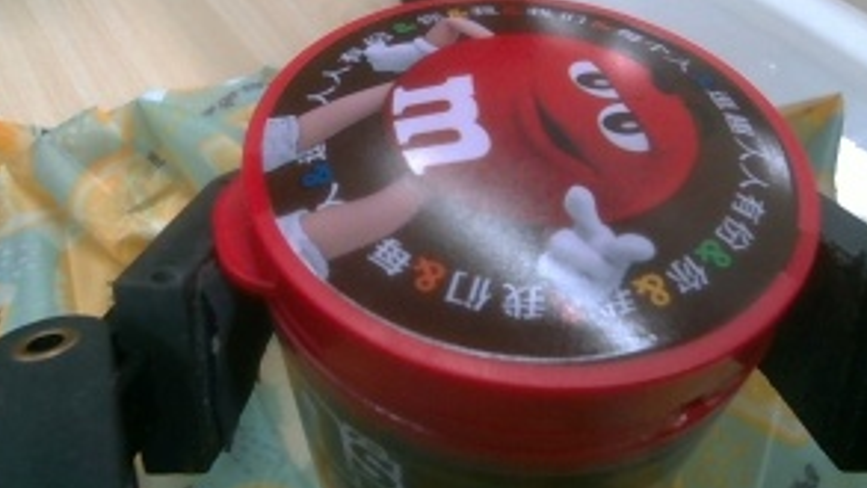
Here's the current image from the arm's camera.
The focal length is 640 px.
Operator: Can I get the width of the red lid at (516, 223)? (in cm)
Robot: approx. 6.5 cm
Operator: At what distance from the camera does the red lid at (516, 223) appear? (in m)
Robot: approx. 0.069 m
